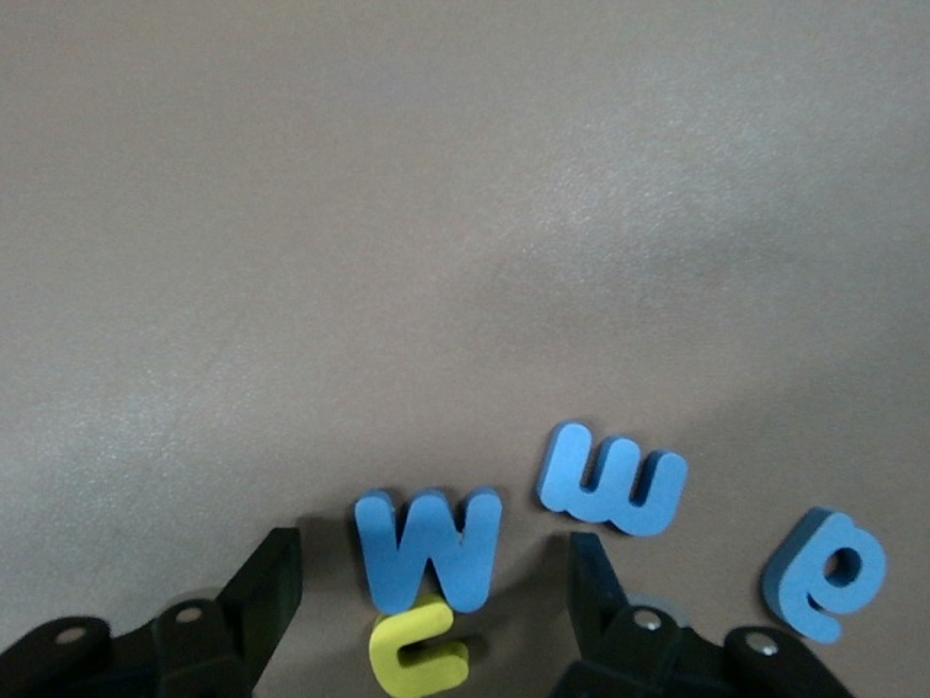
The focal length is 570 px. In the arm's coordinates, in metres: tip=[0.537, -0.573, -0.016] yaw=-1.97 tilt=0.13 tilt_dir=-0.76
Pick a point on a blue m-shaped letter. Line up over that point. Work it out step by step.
Blue m-shaped letter: at (613, 482)
Where the gripper would land: (434, 568)
Gap right in the image ≈ 0.050 m
Gap up in the image ≈ 0.026 m
Image right, in the arm's axes = (cos(yaw), sin(yaw)) = (cos(-1.97), sin(-1.97)) = (-0.389, -0.921)
Image up, in the arm's axes = (-sin(yaw), cos(yaw)) = (0.921, -0.389)
Move = gap right × image right + gap up × image up = 0.050 × (-0.389, -0.921) + 0.026 × (0.921, -0.389) = (0.004, -0.056) m
New position = tip + move = (0.537, -0.573) + (0.004, -0.056) = (0.541, -0.629) m
Length of the move = √(0.004² + (-0.056)²) = 0.056 m
Lined up to begin with (within 0.02 m)? 0.056 ≥ 0.02, so no
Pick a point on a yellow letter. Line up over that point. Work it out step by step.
Yellow letter: at (387, 650)
Where the gripper would land: (434, 568)
Gap right in the image ≈ -0.013 m
Gap up in the image ≈ -0.016 m
Image right, in the arm's axes = (cos(yaw), sin(yaw)) = (cos(-1.97), sin(-1.97)) = (-0.389, -0.921)
Image up, in the arm's axes = (-sin(yaw), cos(yaw)) = (0.921, -0.389)
Move = gap right × image right + gap up × image up = -0.013 × (-0.389, -0.921) + (-0.016) × (0.921, -0.389) = (-0.010, 0.018) m
New position = tip + move = (0.537, -0.573) + (-0.010, 0.018) = (0.527, -0.555) m
Length of the move = √((-0.010)² + 0.018²) = 0.021 m
Lined up to begin with (within 0.02 m)? 0.021 ≥ 0.02, so no
